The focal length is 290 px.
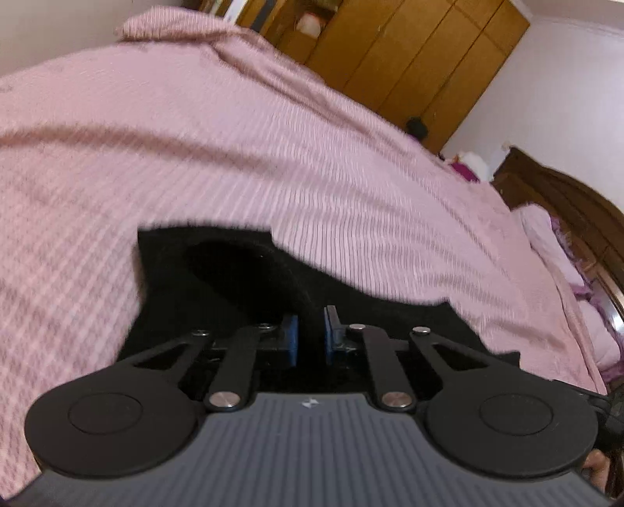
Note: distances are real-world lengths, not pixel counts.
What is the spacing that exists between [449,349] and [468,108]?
326.0 centimetres

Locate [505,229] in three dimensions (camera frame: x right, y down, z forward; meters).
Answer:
(0.866, -0.093, 1.112)

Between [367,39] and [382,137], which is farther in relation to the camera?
[367,39]

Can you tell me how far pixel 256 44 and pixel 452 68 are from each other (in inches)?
93.54

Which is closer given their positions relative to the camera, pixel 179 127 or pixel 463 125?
pixel 179 127

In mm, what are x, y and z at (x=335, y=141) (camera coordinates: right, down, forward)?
(57, -267, 691)

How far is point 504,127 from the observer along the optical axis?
2.051 m

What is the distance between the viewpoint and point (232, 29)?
0.808 meters

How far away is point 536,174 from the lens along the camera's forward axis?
1537 millimetres

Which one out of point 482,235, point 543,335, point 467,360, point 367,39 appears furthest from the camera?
point 367,39

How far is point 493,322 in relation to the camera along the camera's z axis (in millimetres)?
467

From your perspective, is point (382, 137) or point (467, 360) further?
point (382, 137)

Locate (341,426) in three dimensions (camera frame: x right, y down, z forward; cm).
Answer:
(0.6, 3.7, 5.4)

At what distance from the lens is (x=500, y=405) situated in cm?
5.1

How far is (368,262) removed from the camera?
381 millimetres

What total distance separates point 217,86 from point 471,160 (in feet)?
6.482

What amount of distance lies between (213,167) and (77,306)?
241 mm

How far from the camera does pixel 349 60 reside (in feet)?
7.976

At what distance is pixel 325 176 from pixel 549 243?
1.428m

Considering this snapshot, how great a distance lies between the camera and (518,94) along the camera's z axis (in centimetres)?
192.1

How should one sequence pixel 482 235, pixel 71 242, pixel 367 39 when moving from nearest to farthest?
pixel 71 242
pixel 482 235
pixel 367 39

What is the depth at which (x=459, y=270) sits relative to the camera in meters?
0.526

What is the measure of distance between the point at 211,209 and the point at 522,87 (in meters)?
2.984
